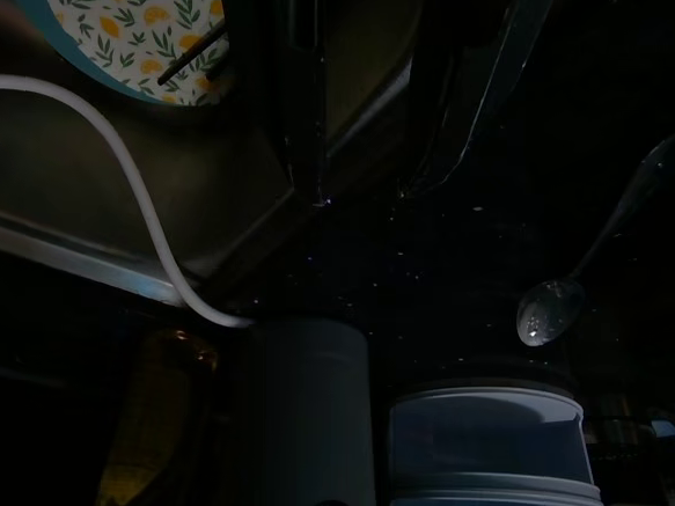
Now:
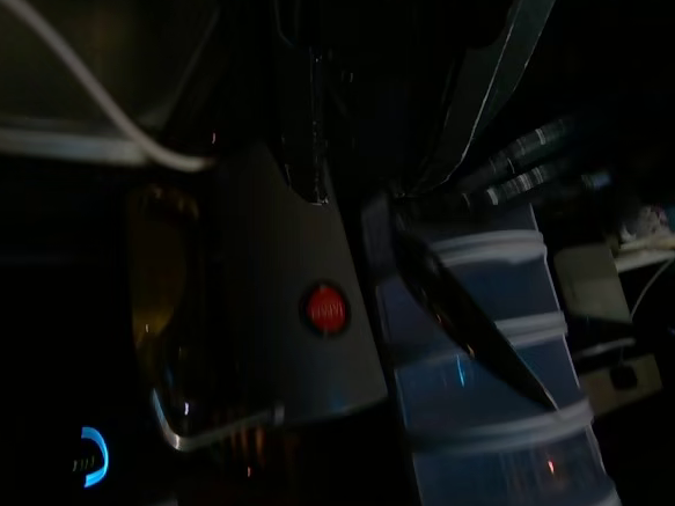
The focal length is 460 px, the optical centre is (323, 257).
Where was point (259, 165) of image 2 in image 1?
[295, 340]
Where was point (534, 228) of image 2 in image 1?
[590, 481]
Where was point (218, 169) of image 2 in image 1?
[250, 332]
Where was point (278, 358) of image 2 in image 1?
out of view
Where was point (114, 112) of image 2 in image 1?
[163, 252]
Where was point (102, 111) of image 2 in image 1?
[152, 248]
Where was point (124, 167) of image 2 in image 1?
[155, 304]
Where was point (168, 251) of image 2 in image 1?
[170, 405]
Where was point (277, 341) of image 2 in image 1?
out of view
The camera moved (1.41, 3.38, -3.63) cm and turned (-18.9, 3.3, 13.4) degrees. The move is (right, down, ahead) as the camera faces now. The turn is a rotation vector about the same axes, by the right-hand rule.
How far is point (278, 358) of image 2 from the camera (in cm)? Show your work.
In image 1: out of view, so can't triangulate
Depth ≈ 38.2 cm
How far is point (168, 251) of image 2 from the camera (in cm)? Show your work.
In image 1: (170, 405)
Lens distortion: small
Corrected for the turn = (170, 405) rotated by (18.9, -3.3, -13.4) degrees = (170, 284)
Parallax in y = 284 − 251 = 33 px
Pixels from centre = 284 − 257 = 27 px
Depth = (focal length × move down − pixels from centre × move ahead) ÷ parallax = (460 × 3.38 − 27 × (-3.63)) ÷ 33 = (1554.8 − (-98.01)) ÷ 33 = 1652.81 ÷ 33 = 50.1 cm
